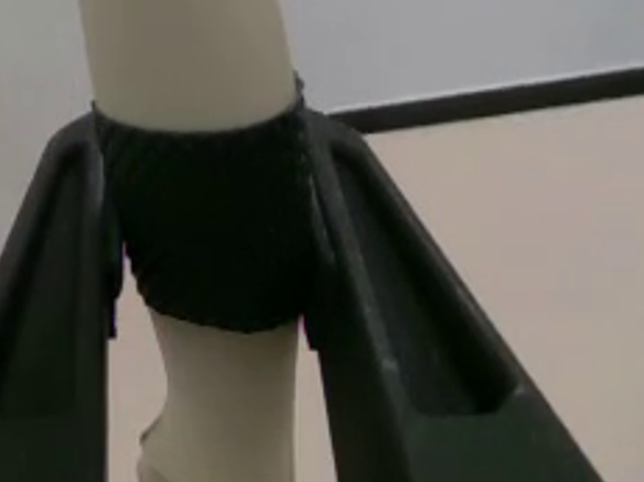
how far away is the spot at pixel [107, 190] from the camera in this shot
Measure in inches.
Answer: ~4.0 inches.
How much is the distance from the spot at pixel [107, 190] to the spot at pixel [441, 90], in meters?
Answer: ~2.138 meters.
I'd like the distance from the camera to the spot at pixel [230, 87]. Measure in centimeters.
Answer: ~9.3 centimeters.
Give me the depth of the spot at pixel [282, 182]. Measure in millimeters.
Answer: ~98 millimeters.
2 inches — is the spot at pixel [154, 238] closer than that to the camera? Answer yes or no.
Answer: No.
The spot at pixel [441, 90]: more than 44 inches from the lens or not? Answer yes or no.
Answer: Yes.
